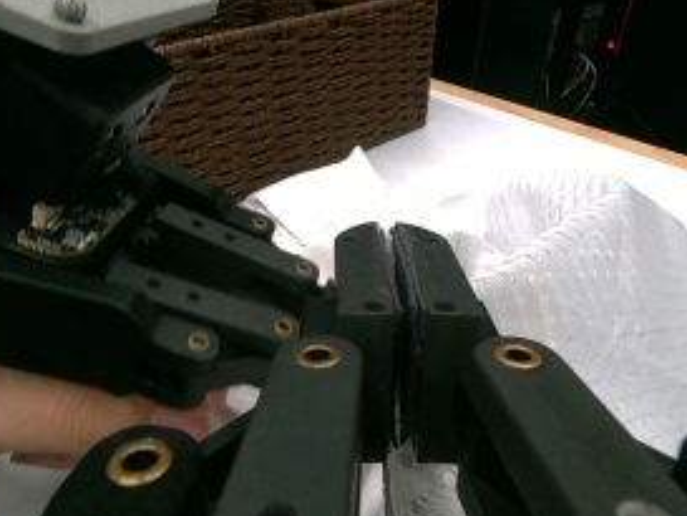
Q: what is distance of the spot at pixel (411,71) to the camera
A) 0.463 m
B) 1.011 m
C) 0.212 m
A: A) 0.463 m
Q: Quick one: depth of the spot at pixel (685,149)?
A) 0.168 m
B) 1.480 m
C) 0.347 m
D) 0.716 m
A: B) 1.480 m
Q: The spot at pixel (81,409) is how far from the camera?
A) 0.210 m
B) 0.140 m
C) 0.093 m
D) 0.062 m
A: B) 0.140 m
